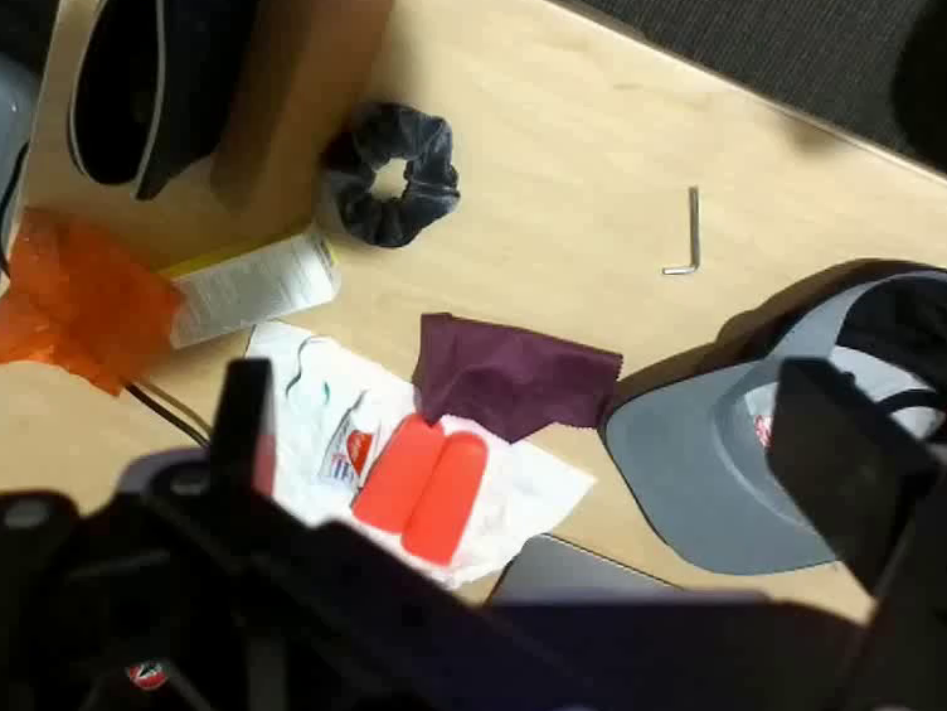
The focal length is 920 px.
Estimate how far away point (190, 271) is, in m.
0.64
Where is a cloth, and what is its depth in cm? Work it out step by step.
Location: (510, 377)
Endpoints: (419, 360), (606, 408)
Apparent size = sqrt((606 - 419)^2 + (408 - 360)^2) = 193 px
True size: about 13.6 cm
Depth = focal length * true size / apparent size = 920 * 13.6 / 193 = 64.8 cm
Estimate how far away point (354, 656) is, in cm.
8.1
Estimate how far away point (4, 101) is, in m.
1.24
